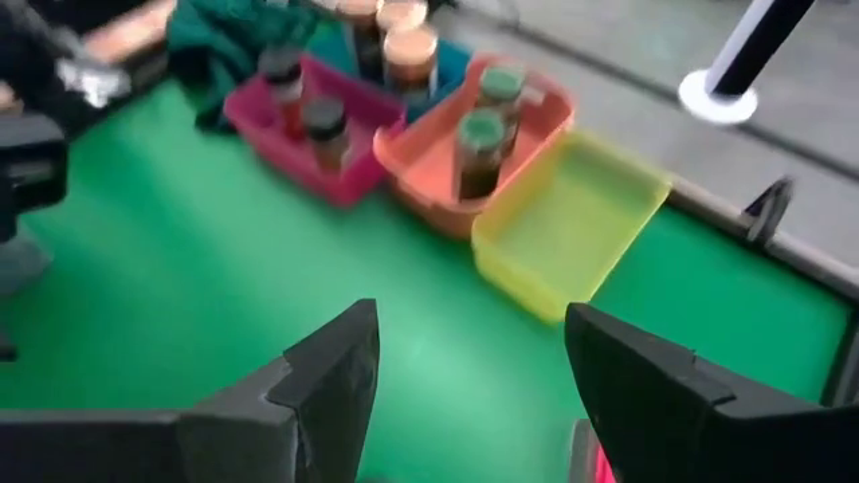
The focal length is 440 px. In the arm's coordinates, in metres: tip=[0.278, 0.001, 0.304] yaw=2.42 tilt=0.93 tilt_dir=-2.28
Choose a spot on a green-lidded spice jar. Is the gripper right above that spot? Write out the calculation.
Green-lidded spice jar: at (502, 79)
Where the gripper would land: (454, 463)
Offset right in the picture ~ 0.054 m
Offset up in the picture ~ 0.342 m
Picture right, in the arm's axes = (cos(yaw), sin(yaw)) = (cos(2.42), sin(2.42)) = (-0.751, 0.661)
Picture up, in the arm's axes = (-sin(yaw), cos(yaw)) = (-0.661, -0.751)
Move = offset right * picture right + offset up * picture up = 0.054 * (-0.751, 0.661) + 0.342 * (-0.661, -0.751) = (-0.267, -0.221) m
New position = tip + move = (0.278, 0.001) + (-0.267, -0.221) = (0.011, -0.220) m
Length of the move = sqrt((-0.267)**2 + (-0.221)**2) = 0.347 m
Lined up (within 0.02 m)? 0.347 >= 0.02, so no
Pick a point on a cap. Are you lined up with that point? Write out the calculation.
Cap: at (324, 112)
Where the gripper would land: (454, 463)
Offset right in the picture ~ -0.125 m
Offset up in the picture ~ 0.299 m
Picture right, in the arm's axes = (cos(yaw), sin(yaw)) = (cos(2.42), sin(2.42)) = (-0.751, 0.661)
Picture up, in the arm's axes = (-sin(yaw), cos(yaw)) = (-0.661, -0.751)
Move = offset right * picture right + offset up * picture up = -0.125 * (-0.751, 0.661) + 0.299 * (-0.661, -0.751) = (-0.104, -0.307) m
New position = tip + move = (0.278, 0.001) + (-0.104, -0.307) = (0.174, -0.306) m
Length of the move = sqrt((-0.104)**2 + (-0.307)**2) = 0.324 m
Lined up (within 0.02 m)? 0.324 >= 0.02, so no
